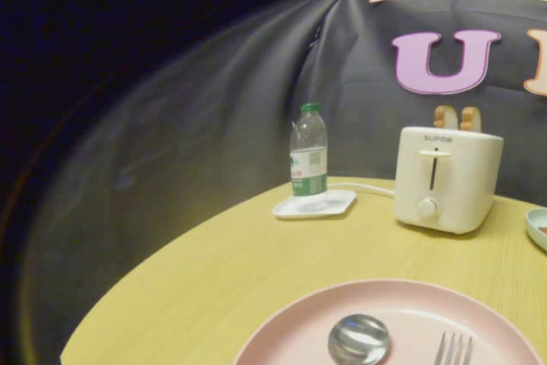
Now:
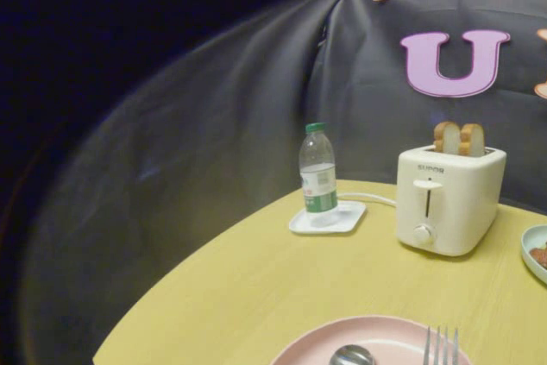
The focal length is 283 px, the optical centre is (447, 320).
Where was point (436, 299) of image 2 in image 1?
[448, 272]
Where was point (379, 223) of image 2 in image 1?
[371, 210]
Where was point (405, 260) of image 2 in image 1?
[406, 238]
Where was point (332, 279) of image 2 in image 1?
[325, 256]
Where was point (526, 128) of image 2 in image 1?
[515, 123]
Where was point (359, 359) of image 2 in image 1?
[370, 328]
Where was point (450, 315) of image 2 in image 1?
[467, 287]
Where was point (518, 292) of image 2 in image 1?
[532, 266]
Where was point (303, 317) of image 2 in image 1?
[292, 293]
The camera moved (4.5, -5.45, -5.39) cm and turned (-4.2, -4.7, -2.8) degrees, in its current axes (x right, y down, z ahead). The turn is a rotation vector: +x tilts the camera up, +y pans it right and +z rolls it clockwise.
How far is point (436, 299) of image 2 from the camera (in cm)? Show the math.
Match in image 1: (448, 272)
Lens distortion: too large to triangulate
Depth by eye ≈ 36.9 cm
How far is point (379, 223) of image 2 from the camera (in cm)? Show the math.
Match in image 1: (371, 210)
Lens distortion: too large to triangulate
Depth by eye ≈ 50.1 cm
